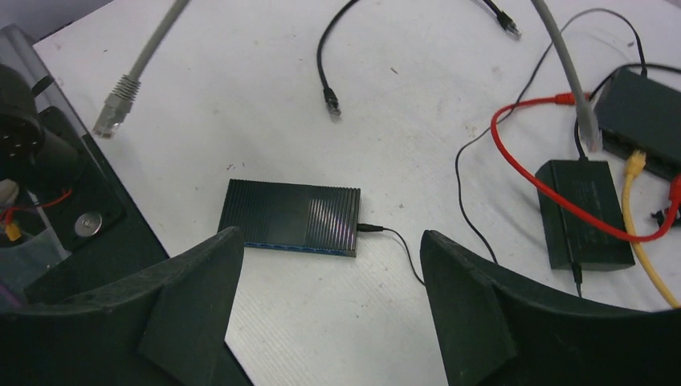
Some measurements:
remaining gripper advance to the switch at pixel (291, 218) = 12.3 centimetres
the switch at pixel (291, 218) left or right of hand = left
